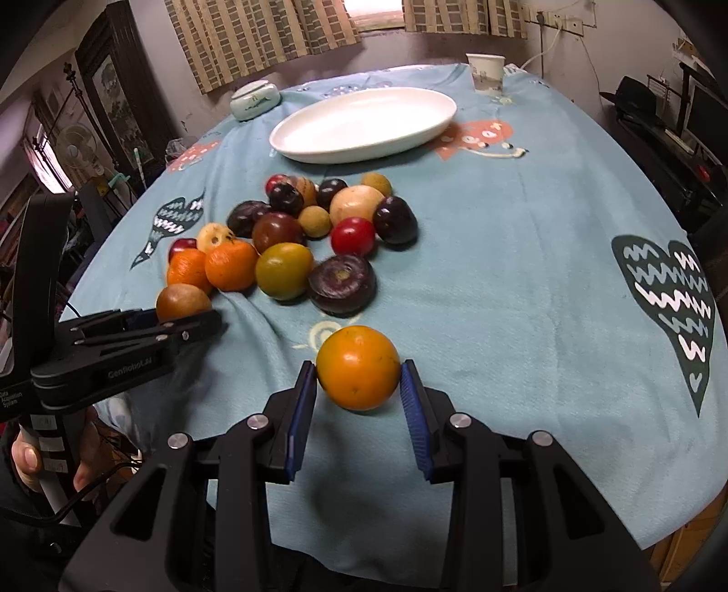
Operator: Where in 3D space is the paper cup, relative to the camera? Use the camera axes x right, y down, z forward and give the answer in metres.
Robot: (0.227, -0.396, 0.335)
